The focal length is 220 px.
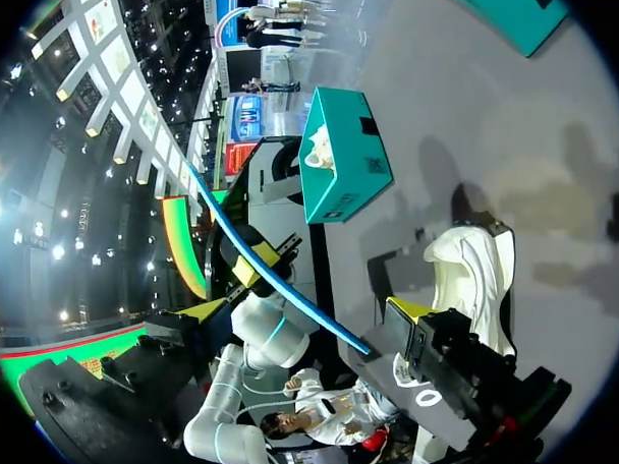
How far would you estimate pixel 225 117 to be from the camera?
631.0 centimetres

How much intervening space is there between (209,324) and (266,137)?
134.21 inches

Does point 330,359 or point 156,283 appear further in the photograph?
point 156,283

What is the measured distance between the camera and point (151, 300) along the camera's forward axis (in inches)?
190.00

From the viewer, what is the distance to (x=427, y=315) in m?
0.08

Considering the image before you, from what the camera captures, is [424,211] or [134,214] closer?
[424,211]

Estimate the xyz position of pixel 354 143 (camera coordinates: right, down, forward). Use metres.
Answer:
(0.104, -0.202, 0.460)

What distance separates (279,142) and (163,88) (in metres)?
5.43

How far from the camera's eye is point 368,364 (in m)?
0.62

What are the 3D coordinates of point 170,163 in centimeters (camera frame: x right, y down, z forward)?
(-457.5, -222.6, 578.4)

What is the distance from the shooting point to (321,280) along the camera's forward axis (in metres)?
2.72

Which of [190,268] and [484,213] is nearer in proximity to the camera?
[484,213]

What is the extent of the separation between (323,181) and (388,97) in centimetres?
45.4

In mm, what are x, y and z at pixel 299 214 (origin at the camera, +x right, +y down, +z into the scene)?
(-129, -238, 2872)

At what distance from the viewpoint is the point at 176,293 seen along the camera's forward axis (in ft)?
18.44

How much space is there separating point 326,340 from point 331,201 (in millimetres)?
2324

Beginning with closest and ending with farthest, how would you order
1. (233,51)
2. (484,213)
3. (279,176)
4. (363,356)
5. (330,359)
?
(484,213), (363,356), (330,359), (279,176), (233,51)

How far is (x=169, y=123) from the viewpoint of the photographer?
17.747 feet

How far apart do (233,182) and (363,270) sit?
2.55 m

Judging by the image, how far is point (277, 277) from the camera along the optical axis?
0.531 feet

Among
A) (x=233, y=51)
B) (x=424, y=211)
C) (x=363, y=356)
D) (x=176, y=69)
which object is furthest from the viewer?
(x=176, y=69)

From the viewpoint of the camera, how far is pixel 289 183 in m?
0.90

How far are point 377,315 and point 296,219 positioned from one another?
2.34m
